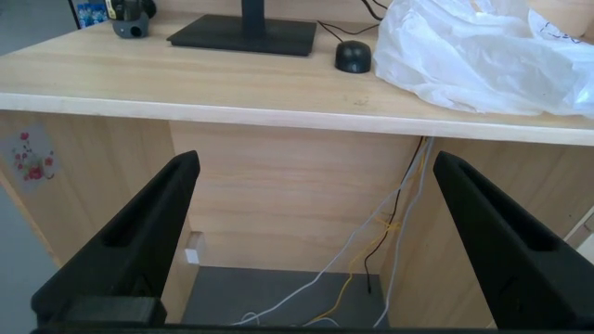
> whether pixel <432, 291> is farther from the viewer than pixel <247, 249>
nope
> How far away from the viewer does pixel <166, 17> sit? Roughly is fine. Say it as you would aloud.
sixty-one centimetres
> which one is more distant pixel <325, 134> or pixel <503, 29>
pixel <325, 134>
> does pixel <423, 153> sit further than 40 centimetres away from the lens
yep
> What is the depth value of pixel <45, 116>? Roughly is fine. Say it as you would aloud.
forty-four centimetres
